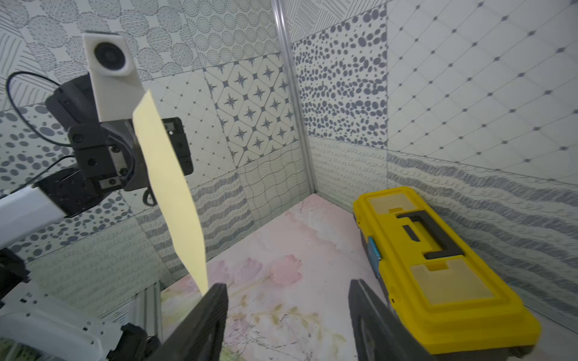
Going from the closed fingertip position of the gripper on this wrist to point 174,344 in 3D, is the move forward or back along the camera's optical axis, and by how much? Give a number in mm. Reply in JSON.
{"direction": "back", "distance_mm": 35}

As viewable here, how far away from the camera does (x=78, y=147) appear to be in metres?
0.187

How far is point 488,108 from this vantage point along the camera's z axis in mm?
388

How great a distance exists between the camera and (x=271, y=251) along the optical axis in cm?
73.9

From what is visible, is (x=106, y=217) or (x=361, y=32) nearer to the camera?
(x=361, y=32)

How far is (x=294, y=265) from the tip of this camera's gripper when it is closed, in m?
0.607

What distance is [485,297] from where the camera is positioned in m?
0.304

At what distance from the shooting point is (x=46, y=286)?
0.576 m

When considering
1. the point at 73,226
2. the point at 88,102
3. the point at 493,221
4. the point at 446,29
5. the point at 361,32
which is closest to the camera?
the point at 88,102

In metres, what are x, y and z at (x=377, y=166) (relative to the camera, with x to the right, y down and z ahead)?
(0.297, -0.031, 0.660)

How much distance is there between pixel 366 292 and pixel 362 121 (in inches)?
24.88

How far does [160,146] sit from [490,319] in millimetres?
444

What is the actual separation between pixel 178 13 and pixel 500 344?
0.949 meters

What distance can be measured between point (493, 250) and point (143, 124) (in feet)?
2.287

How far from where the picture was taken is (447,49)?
40.7cm

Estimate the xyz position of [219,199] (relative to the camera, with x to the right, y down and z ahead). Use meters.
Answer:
(-0.261, 0.086, 0.791)

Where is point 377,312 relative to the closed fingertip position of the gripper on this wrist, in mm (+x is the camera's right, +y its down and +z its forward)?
(32, -5, -24)

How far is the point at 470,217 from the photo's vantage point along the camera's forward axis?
1.595 ft

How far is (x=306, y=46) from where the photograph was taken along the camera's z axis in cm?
71.1

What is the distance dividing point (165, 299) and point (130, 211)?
29.3cm

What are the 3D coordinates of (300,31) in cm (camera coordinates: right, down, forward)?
(5.0, -47.2, 70.4)

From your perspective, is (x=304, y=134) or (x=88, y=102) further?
(x=304, y=134)

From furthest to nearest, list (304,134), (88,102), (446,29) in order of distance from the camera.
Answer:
(304,134) > (446,29) > (88,102)

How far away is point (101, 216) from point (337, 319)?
71.8 centimetres

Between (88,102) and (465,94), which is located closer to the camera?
(88,102)

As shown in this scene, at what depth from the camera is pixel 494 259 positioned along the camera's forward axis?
1.564 ft

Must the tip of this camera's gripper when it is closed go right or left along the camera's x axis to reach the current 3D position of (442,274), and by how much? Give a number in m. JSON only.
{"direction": "right", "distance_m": 0.269}
